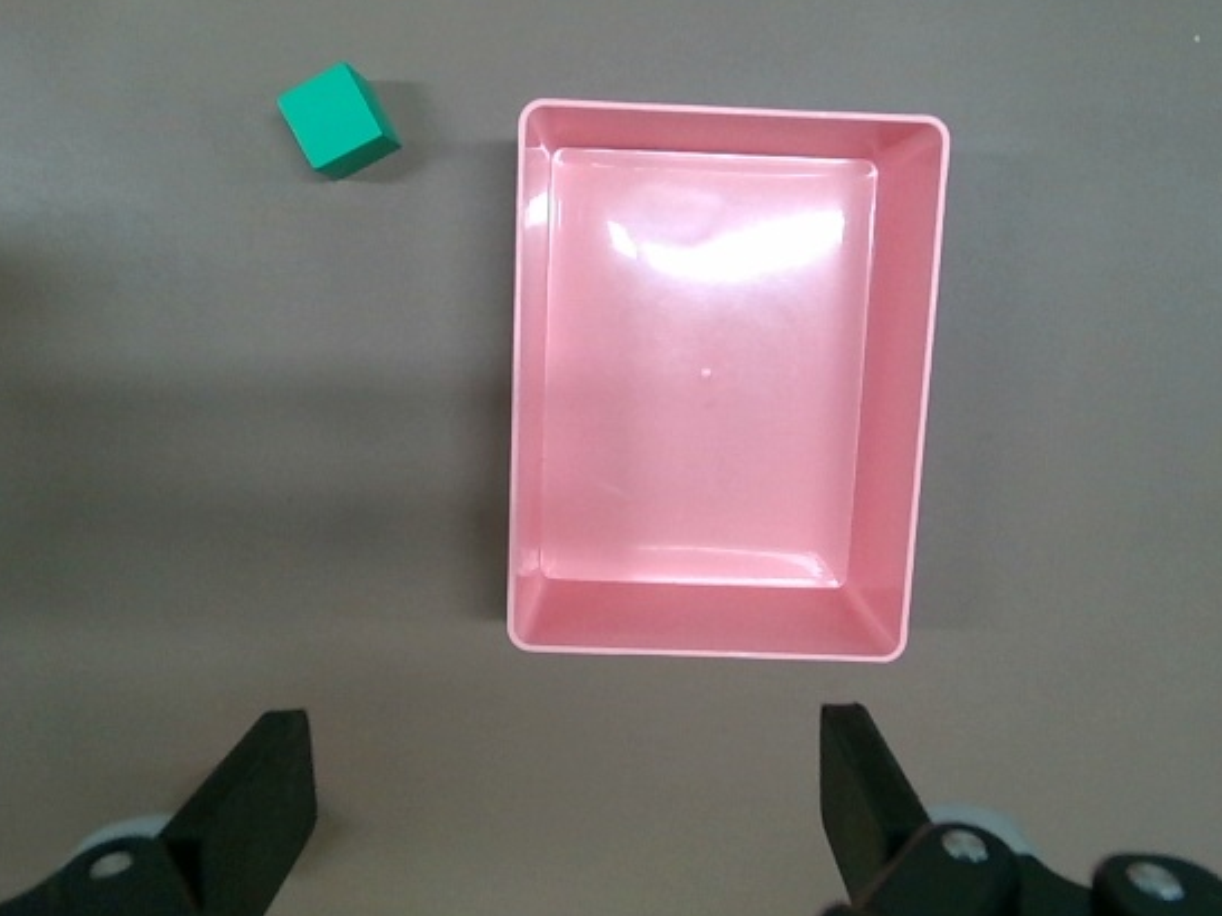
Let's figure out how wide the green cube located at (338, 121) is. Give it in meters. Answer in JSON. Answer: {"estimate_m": 0.054}
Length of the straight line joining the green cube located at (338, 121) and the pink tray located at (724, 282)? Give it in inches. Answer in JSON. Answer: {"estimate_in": 10.5}
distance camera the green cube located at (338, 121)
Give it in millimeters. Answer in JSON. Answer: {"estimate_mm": 522}
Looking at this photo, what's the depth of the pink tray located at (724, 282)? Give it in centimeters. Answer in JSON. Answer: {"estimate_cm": 58.7}
